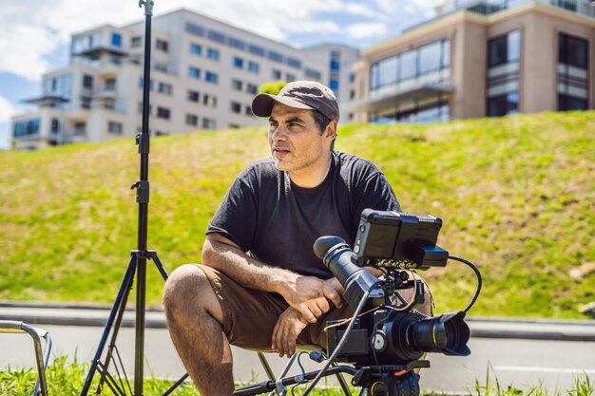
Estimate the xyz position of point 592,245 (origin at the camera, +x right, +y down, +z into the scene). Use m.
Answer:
(5.37, 0.86, 13.14)

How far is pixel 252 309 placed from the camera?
10.1 feet

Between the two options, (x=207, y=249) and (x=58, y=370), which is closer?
(x=207, y=249)

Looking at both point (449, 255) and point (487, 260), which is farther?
point (487, 260)

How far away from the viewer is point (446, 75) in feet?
128

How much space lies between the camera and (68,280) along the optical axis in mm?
14523

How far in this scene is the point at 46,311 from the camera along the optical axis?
39.4ft

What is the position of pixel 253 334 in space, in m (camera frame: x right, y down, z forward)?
(-0.19, 0.58, 3.09)

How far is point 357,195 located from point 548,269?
34.2ft

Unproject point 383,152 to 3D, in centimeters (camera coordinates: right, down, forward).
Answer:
(222, -118, 1864)

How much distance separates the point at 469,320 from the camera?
11.5m

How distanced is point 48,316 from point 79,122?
7029cm

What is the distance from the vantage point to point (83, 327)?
10.3 m

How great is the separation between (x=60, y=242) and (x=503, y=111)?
2737 cm

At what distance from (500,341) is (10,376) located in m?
6.91

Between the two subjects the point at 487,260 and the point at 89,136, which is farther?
the point at 89,136

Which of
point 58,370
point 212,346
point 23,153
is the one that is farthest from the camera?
point 23,153

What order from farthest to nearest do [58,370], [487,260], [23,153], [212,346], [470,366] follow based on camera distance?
[23,153]
[487,260]
[470,366]
[58,370]
[212,346]

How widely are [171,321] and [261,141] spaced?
18.8m

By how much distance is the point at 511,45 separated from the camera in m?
37.2

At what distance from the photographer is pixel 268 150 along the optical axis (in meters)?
19.8

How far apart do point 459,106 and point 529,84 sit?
3847 millimetres

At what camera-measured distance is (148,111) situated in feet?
12.8
